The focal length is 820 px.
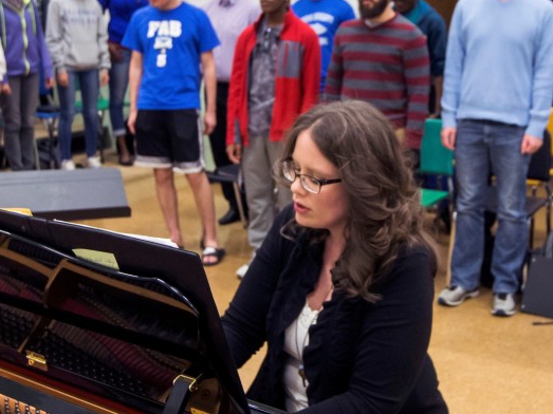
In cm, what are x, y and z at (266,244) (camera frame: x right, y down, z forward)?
(-2, 9, 191)

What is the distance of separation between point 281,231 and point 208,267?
9.23 ft

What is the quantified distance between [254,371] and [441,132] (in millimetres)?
1688

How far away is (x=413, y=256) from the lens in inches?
66.3

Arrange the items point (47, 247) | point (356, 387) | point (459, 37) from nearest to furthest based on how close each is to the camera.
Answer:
point (47, 247), point (356, 387), point (459, 37)

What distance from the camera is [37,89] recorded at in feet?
20.8

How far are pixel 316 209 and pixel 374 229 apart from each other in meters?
0.13

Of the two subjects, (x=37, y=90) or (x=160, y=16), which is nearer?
(x=160, y=16)

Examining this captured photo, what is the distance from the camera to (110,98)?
7.32 m

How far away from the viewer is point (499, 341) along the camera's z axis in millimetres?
3626

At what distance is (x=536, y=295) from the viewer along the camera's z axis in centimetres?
391

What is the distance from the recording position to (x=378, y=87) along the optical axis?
166 inches

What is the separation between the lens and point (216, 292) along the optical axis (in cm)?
422

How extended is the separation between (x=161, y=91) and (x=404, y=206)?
297 centimetres

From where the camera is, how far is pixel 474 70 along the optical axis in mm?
3827

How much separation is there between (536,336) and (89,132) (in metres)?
4.57

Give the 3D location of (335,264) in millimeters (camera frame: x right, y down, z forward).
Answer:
(129, 125, 1785)

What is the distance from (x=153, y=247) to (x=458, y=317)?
2.94m

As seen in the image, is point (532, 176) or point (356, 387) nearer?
point (356, 387)

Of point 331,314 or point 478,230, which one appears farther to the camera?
point 478,230

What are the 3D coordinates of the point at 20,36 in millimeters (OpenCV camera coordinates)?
(-1879, -1255, 6119)

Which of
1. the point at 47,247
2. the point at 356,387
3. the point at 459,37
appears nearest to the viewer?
the point at 47,247

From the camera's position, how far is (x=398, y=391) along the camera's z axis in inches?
64.7
